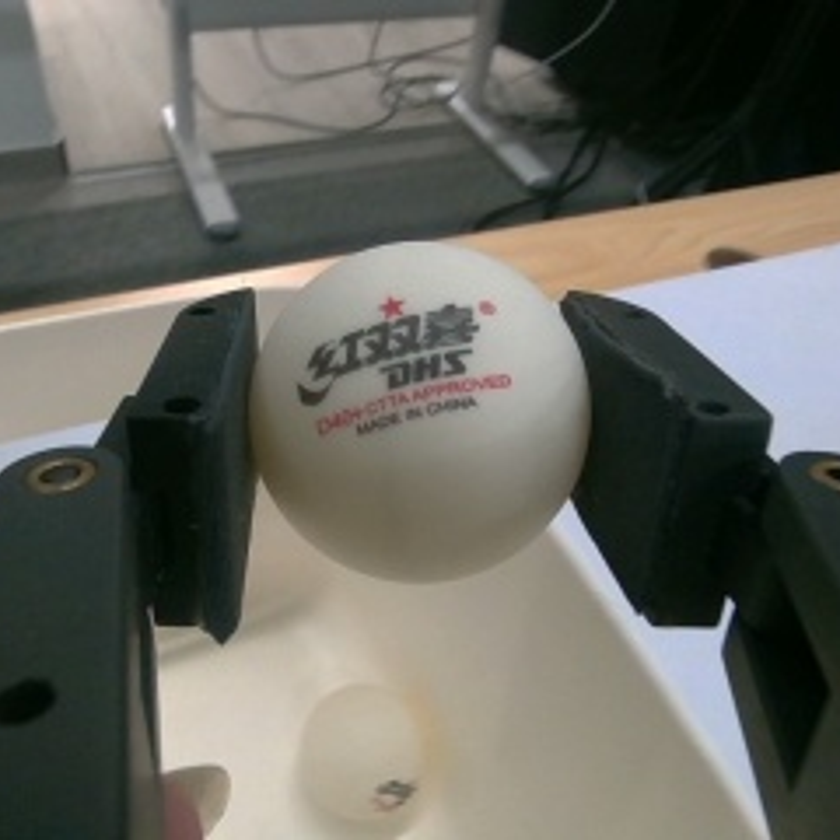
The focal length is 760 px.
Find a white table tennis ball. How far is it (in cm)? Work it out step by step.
Pixel: (418, 376)
Opposite edges: (253, 413), (586, 413)
Span in pixels = 586 - 253 = 333 px
Real span: about 4.4 cm
Depth = focal length * real span / span in pixels = 760 * 4.4 / 333 = 10.0 cm
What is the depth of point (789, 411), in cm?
40.1
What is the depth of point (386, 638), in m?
0.254
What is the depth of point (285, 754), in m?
0.251
